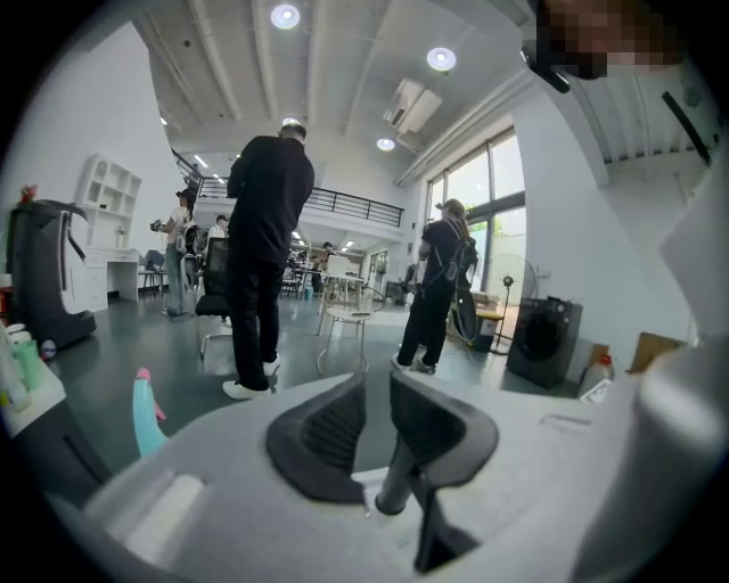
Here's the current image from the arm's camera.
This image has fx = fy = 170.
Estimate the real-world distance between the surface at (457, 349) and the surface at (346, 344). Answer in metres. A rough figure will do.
~1.5 m.
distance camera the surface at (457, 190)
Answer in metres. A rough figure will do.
~4.1 m.
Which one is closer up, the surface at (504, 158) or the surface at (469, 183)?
The surface at (504, 158).
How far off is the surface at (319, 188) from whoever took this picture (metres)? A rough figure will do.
~5.3 m.
